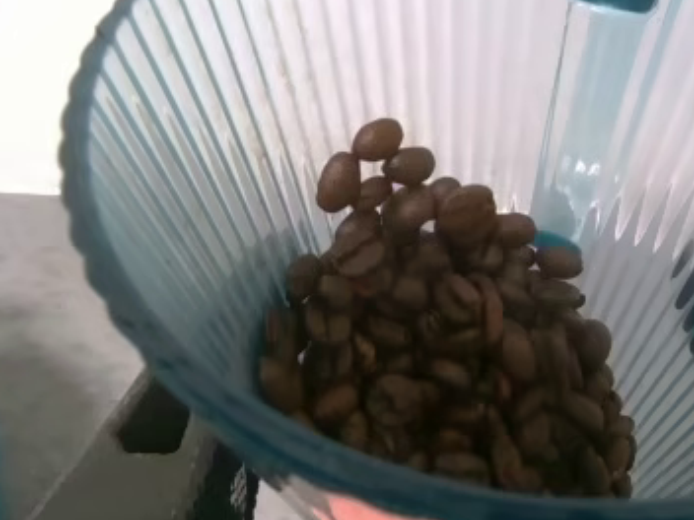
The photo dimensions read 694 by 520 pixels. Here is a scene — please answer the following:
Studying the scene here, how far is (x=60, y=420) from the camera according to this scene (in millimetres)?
338

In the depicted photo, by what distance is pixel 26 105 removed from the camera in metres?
0.37

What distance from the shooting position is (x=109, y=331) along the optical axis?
365 mm

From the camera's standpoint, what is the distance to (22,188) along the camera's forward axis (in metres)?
0.42

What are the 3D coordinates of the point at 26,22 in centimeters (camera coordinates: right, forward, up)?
(-15.0, 33.2, 11.3)

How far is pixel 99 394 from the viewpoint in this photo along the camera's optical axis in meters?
0.34

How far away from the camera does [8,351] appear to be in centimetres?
36.3

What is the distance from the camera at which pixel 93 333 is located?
0.36 meters

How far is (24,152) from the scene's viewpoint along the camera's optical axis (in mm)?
402

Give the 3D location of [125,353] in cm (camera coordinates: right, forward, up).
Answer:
(-11.6, 35.6, -5.0)

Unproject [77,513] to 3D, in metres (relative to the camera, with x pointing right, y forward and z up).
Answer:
(-0.030, 0.074, -0.028)

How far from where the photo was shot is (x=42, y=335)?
36.7 centimetres
